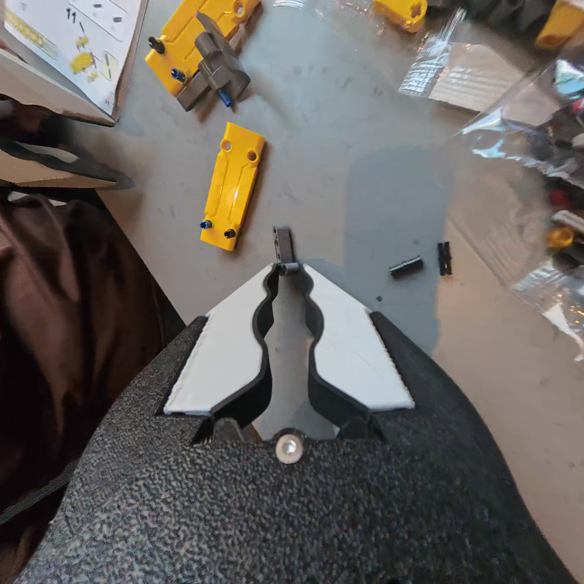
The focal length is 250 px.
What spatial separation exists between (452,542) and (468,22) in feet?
0.556

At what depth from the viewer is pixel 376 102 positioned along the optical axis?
0.122 meters

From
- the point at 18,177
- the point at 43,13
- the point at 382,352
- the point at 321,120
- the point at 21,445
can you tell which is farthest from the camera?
the point at 21,445

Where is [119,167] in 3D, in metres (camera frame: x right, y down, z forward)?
(-0.149, -0.108, 0.212)

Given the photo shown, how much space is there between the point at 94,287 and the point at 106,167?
0.138m

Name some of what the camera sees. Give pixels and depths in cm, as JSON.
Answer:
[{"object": "yellow panel", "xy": [232, 186], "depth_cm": 15.3}, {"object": "bench", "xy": [331, 132], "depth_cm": 13.3}, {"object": "small dark grey angled beam", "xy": [284, 248], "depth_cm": 15.2}]

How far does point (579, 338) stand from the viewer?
0.095 m

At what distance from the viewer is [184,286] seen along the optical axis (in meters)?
0.204

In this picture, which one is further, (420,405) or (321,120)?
(321,120)

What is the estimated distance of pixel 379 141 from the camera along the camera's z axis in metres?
0.124

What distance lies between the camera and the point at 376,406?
0.064 meters

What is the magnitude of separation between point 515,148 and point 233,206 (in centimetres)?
14.2

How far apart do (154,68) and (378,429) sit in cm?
22.0

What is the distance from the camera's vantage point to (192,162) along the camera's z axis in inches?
6.97

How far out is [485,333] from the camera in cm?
12.0

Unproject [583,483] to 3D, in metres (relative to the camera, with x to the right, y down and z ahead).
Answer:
(0.135, 0.089, 0.113)

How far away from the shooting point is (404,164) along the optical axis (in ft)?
0.399

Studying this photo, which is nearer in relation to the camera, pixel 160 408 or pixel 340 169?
pixel 160 408
